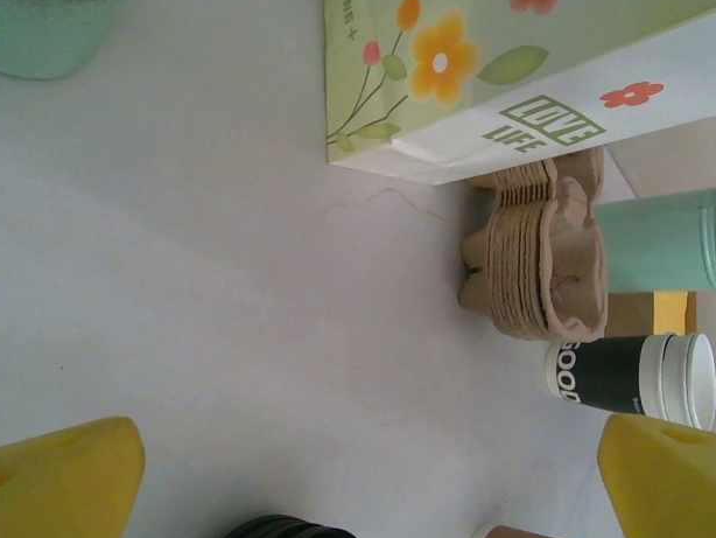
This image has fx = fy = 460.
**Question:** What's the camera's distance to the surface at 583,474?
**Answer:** about 525 mm

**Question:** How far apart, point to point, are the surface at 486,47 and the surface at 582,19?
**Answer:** about 42 mm

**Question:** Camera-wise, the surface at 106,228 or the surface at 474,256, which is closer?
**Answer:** the surface at 106,228

